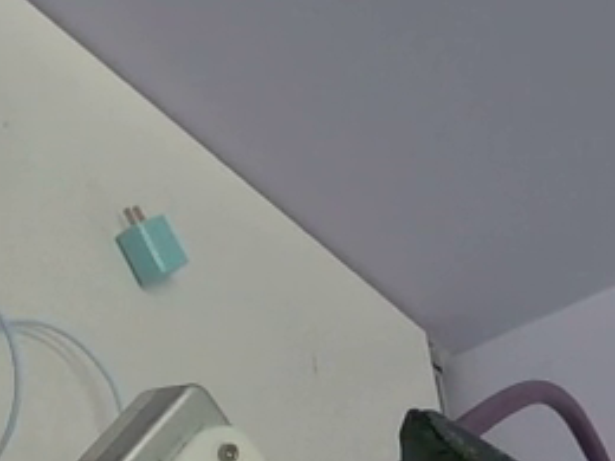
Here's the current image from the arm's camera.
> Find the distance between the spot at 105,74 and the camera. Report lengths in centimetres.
77.3 centimetres
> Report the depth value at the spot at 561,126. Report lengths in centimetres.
88.0 centimetres
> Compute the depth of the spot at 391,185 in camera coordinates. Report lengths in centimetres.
92.2 centimetres
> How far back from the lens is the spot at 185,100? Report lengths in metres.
0.821 metres
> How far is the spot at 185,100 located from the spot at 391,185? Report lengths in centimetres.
22.4 centimetres
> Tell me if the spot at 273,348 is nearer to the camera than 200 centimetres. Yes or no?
yes
